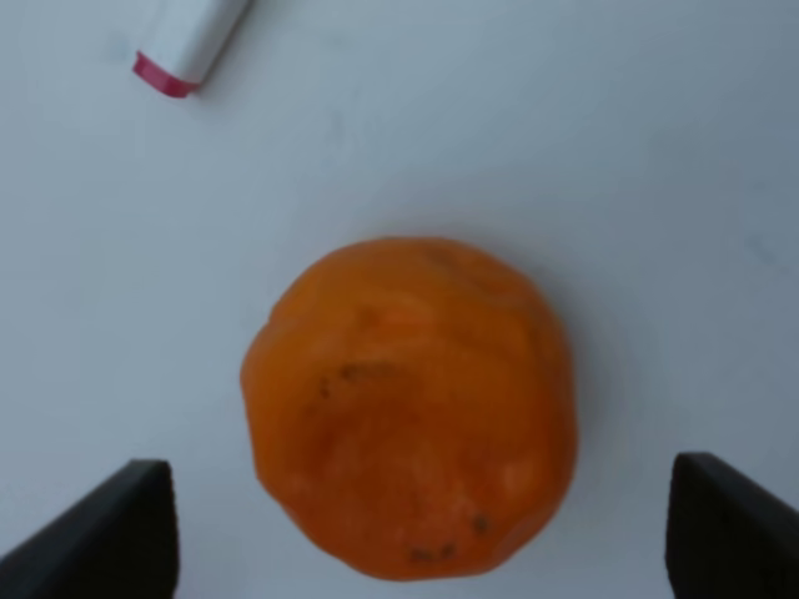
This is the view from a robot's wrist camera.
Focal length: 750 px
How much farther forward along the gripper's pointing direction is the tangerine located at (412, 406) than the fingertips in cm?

2.6 cm

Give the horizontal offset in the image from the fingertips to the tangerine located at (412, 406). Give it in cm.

left: 0.2 cm

